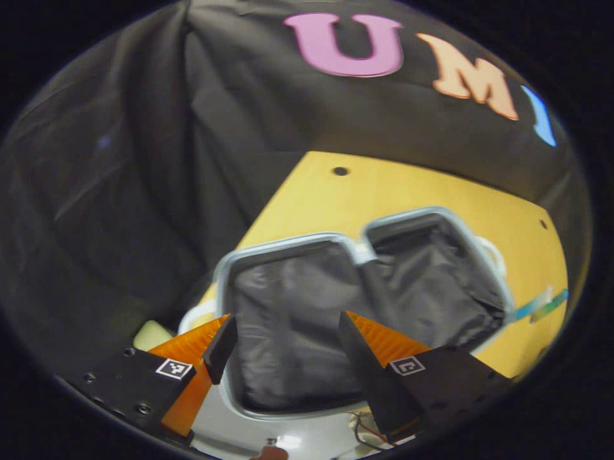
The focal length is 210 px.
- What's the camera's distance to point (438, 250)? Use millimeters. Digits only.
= 366
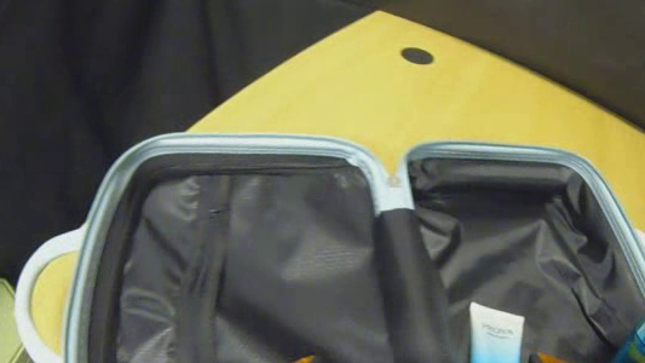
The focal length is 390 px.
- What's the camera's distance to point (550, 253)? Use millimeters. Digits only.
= 332
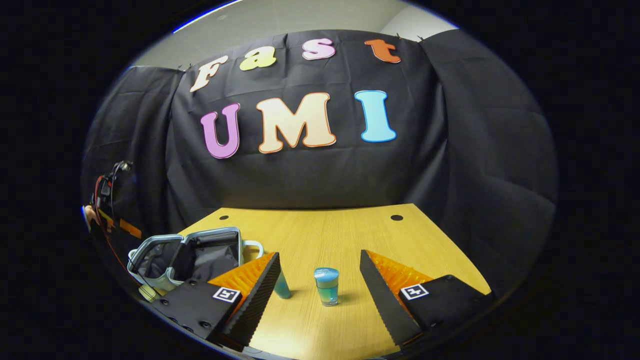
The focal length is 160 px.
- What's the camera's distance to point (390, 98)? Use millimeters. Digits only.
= 652
